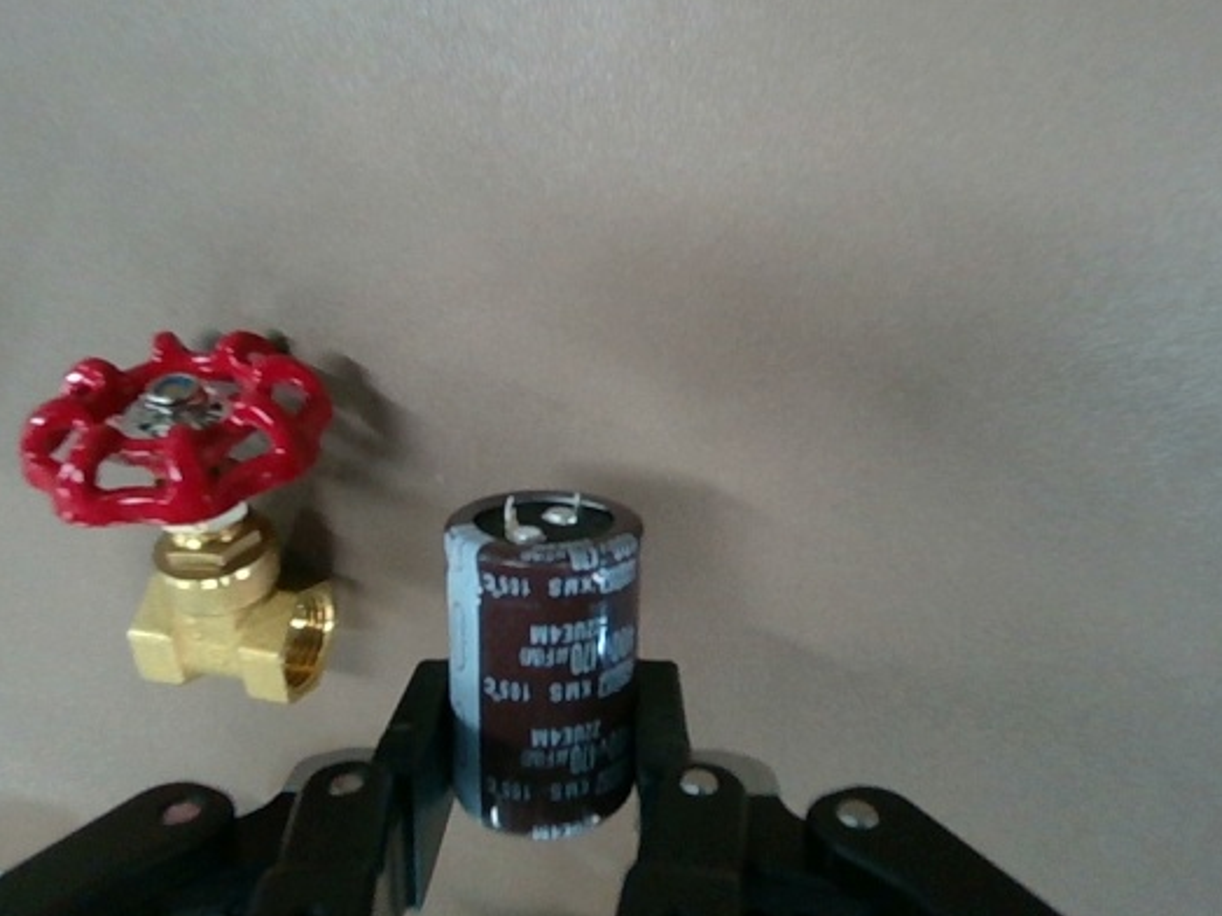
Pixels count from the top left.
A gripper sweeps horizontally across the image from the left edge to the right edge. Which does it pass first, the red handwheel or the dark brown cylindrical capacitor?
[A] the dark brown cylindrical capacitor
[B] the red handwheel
B
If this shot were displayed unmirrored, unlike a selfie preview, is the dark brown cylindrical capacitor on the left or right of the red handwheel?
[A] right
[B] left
A
